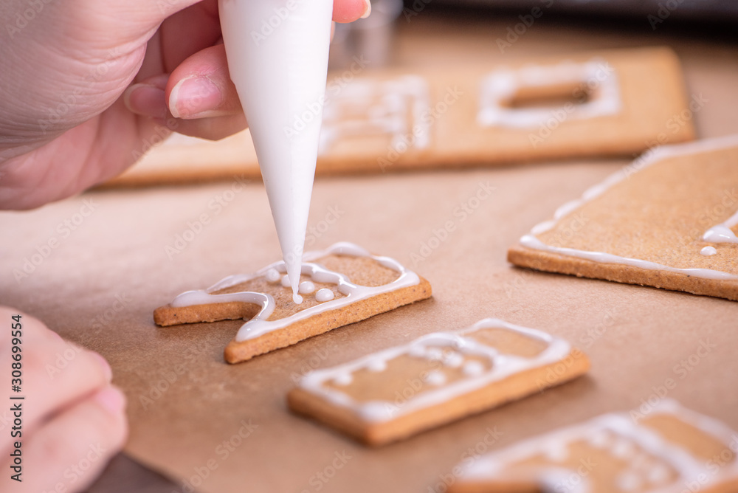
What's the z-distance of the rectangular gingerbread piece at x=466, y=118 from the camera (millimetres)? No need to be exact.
Somewhere near 285 mm.
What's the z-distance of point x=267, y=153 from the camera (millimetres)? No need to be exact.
Somewhere near 180 mm.
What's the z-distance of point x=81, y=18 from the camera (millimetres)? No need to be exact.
Somewhere near 177 mm.
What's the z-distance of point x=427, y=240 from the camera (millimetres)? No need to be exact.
Somewhere near 226 mm.
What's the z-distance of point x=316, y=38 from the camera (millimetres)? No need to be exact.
Somewhere near 178 mm.
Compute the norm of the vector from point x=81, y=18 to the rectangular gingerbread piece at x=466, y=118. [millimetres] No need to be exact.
Roughly 129 mm.
